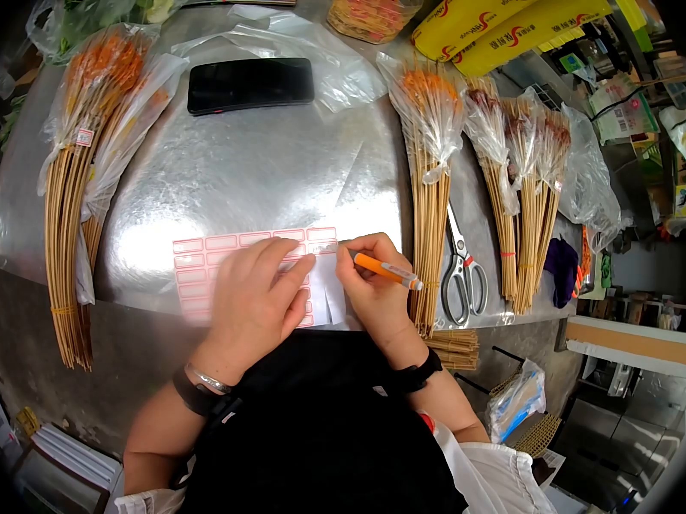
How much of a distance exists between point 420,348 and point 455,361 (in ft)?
2.180

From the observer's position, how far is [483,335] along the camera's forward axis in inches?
49.96

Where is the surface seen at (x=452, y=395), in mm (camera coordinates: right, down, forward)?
(139, 176, 279)

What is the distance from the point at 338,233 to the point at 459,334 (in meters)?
0.704

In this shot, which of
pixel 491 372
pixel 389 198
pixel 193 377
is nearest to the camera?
pixel 193 377

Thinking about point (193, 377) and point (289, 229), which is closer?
point (193, 377)

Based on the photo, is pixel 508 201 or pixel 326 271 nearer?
pixel 326 271

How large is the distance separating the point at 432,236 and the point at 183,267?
0.303 meters

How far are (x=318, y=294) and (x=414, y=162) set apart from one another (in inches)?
8.28

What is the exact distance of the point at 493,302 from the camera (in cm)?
41.1

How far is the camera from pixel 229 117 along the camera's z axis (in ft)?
0.900

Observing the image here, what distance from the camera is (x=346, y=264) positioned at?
277 millimetres

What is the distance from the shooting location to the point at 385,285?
0.270 metres

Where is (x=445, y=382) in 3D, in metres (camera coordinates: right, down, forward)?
(0.129, 0.158, 0.286)

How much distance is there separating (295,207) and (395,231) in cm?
13.9

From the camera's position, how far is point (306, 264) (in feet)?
0.941

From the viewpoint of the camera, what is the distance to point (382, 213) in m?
0.340

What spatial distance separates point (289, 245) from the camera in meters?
0.278

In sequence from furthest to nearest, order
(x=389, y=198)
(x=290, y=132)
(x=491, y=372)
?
(x=491, y=372) > (x=389, y=198) > (x=290, y=132)

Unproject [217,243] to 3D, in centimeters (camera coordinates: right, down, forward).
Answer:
(-13.9, -1.6, 26.9)

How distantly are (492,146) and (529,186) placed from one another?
0.326 ft

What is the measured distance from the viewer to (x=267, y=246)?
26.2 cm

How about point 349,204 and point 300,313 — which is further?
point 349,204
